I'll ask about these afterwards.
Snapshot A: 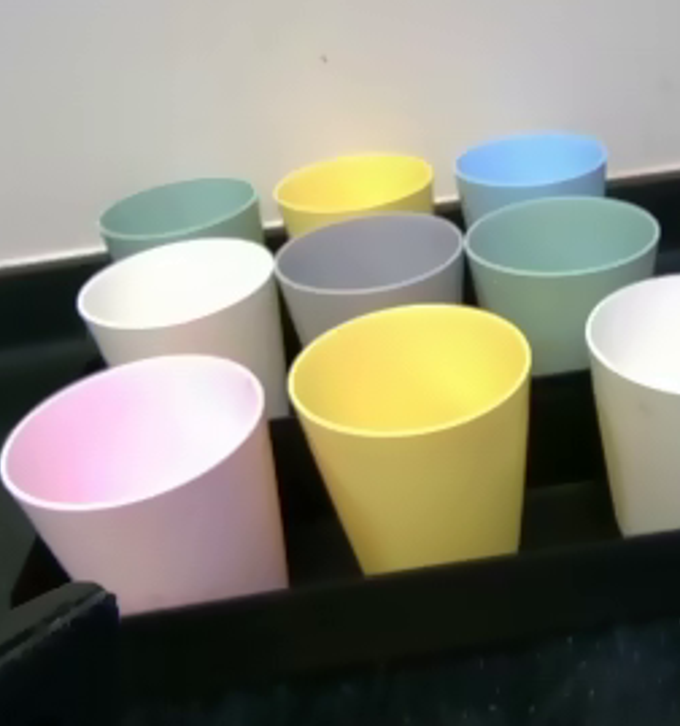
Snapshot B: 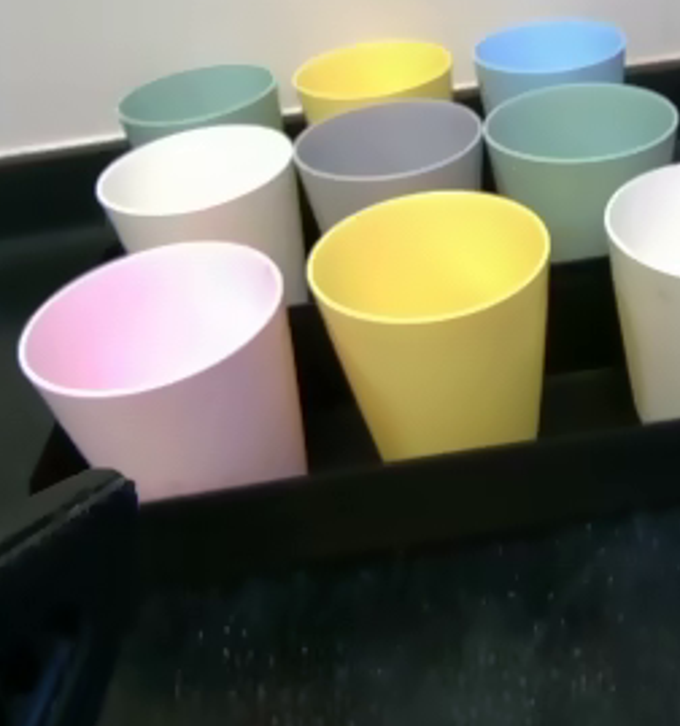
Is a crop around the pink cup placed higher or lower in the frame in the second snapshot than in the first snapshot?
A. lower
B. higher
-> B
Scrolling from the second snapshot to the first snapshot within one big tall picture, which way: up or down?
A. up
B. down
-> A
